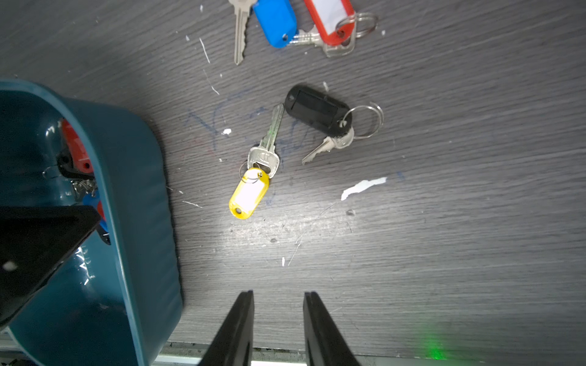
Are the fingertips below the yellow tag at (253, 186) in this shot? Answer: yes
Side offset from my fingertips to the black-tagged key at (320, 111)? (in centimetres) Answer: right 2.3cm
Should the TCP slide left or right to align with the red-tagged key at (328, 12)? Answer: right
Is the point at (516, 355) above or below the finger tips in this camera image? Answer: below
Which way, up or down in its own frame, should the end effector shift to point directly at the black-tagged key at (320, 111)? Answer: up
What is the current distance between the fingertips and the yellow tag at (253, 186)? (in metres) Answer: 0.091m
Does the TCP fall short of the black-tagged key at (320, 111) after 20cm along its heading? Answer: no
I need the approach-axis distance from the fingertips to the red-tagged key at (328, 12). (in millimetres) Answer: 93mm
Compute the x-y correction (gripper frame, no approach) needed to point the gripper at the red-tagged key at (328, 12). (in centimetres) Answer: right 2.5cm; up 12.0cm
